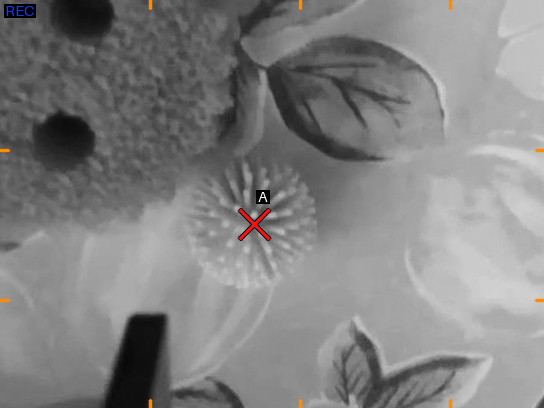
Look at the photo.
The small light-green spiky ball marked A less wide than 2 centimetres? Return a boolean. false
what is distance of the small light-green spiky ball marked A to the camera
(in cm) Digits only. 24.6
